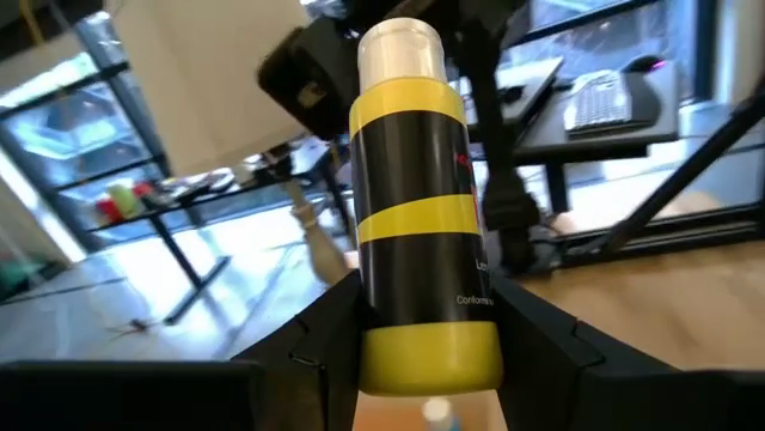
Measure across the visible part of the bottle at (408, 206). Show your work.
True span ≈ 3.0 cm
Endpoints: (355, 209), (474, 204)
Apparent span = √((474 - 355)² + (209 - 204)²) = 119 px
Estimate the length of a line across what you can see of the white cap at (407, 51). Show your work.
True span ≈ 2.4 cm
Endpoints: (358, 57), (441, 47)
Apparent span = √((441 - 358)² + (57 - 47)²) = 84 px
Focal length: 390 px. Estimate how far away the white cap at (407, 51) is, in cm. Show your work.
Depth = focal length × true span / apparent span = 390 × 2.4 / 84 = 11.1 cm
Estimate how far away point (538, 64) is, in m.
1.40
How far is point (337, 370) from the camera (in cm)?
6.8
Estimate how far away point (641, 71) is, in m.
1.18
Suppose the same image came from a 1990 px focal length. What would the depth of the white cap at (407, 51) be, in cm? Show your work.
Depth = focal length × true span / apparent span = 1990 × 2.4 / 84 = 56.9 cm
